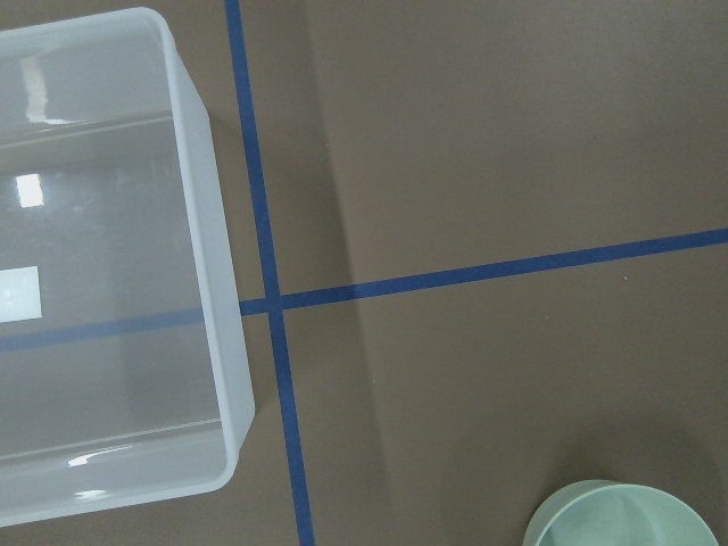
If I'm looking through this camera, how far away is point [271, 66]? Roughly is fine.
about 36 centimetres
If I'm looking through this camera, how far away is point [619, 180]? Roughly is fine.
about 36 centimetres
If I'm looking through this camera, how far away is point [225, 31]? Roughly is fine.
about 37 centimetres
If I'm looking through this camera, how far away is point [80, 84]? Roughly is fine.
about 32 centimetres
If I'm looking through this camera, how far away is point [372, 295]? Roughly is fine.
about 36 centimetres
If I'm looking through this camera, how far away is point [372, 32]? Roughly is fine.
about 37 centimetres
